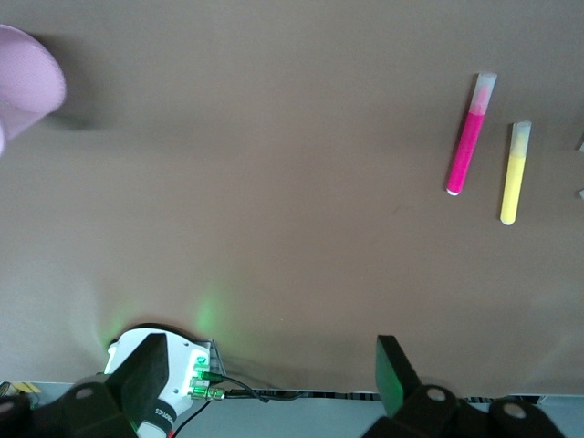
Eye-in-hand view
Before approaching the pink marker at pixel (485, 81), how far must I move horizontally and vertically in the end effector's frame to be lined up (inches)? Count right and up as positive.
(+7.2, +6.9)
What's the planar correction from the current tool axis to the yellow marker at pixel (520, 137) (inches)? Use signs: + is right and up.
(+9.3, +5.2)
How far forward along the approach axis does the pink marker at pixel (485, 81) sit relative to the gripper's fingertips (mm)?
171
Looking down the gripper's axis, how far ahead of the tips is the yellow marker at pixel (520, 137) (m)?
0.200
